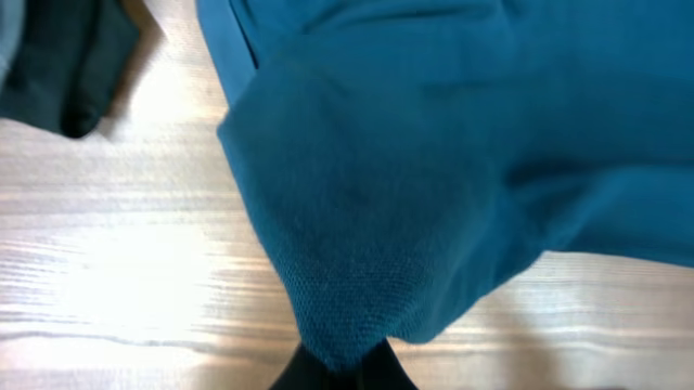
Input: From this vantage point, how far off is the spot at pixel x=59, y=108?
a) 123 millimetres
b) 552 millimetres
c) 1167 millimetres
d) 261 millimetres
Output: d
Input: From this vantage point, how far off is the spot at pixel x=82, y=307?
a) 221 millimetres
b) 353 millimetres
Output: b
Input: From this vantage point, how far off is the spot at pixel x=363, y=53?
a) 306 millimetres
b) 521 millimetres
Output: a
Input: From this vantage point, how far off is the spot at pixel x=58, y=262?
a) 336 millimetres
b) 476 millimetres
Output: a
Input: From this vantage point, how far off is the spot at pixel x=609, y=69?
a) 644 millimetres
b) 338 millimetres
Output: b
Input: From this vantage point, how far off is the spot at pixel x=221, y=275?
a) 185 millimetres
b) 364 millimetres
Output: b
